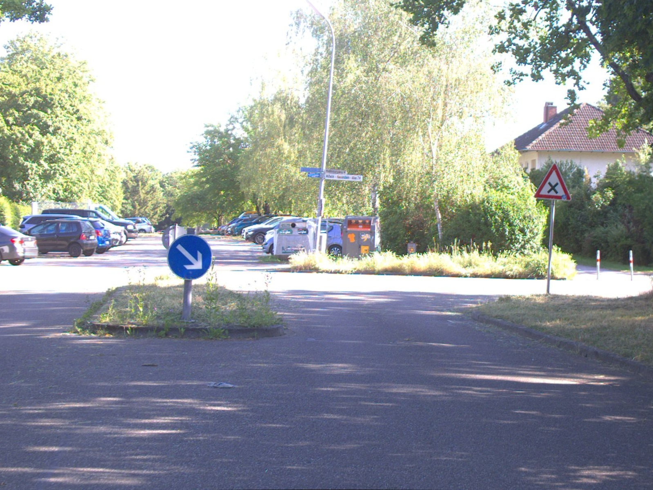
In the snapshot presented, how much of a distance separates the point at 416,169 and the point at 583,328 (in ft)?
107

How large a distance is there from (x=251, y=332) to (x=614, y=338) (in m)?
4.80

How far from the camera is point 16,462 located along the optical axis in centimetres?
882

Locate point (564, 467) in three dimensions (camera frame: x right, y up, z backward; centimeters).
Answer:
(153, -143, -904)

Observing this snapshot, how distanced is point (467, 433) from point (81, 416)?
9.73 ft

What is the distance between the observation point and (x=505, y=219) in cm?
5044

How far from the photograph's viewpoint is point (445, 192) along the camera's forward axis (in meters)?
51.4

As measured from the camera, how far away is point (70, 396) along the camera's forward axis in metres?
11.9

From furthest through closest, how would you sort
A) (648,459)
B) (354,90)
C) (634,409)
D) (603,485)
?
(354,90), (634,409), (648,459), (603,485)

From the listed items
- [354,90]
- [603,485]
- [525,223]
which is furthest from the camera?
[354,90]

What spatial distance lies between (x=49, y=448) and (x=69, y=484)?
122 centimetres

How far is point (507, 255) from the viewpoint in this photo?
5186cm

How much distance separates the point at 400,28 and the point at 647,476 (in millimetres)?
49324

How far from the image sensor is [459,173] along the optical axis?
50.5 metres

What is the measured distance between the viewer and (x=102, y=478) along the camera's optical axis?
326 inches

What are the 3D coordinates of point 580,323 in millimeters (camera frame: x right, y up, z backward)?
(3807, -1167, -20941)

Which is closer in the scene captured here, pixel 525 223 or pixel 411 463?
pixel 411 463

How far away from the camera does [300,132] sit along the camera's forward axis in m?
75.9

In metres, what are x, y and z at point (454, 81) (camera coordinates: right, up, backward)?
(4.58, 5.82, -50.11)

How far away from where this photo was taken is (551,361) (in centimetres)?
1669

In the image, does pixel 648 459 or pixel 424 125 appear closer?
pixel 648 459

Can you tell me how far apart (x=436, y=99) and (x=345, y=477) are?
42568mm
